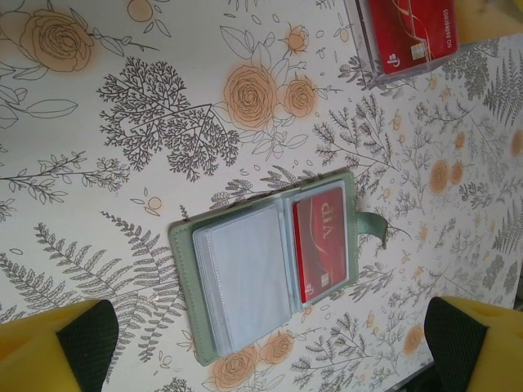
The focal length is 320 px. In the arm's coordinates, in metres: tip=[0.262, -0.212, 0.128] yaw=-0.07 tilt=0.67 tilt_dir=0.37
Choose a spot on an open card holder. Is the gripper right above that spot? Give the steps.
Open card holder: pixel (245, 286)
Spot straight below the gripper: (154, 228)
Offset right in the image ≈ 0.055 m
Offset up in the image ≈ -0.050 m
Image right, in the arm's axes = (cos(yaw), sin(yaw)) = (cos(-0.07), sin(-0.07)) = (0.998, -0.070)
Image up, in the arm's axes = (-sin(yaw), cos(yaw)) = (0.070, 0.998)
Move = offset right × image right + offset up × image up = 0.055 × (0.998, -0.070) + (-0.050) × (0.070, 0.998) = (0.051, -0.054) m
New position = tip + move = (0.262, -0.212) + (0.051, -0.054) = (0.313, -0.266) m
Length of the move = √(0.051² + (-0.054)²) = 0.074 m
Lined up (within 0.02 m)? 0.074 ≥ 0.02, so no
